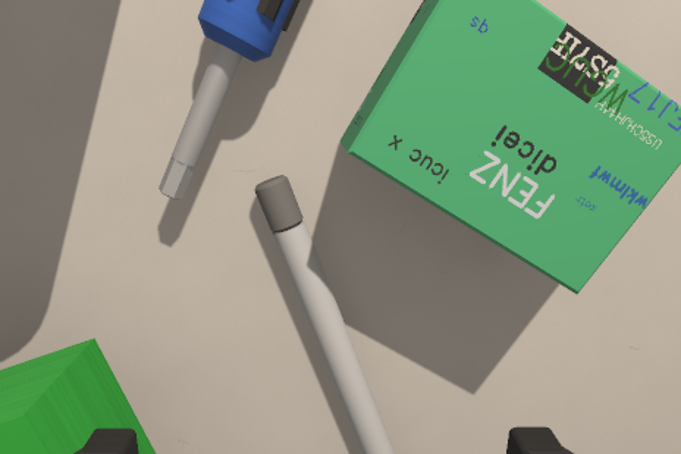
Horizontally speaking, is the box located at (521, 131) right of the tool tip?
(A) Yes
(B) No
A

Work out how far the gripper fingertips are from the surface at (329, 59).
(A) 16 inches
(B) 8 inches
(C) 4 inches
C

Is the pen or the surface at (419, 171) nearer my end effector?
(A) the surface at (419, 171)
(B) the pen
B

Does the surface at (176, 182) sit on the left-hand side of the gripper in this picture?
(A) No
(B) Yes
B

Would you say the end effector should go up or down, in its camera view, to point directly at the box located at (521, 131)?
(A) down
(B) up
B

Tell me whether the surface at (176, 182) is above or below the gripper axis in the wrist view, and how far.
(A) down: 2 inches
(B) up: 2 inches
B

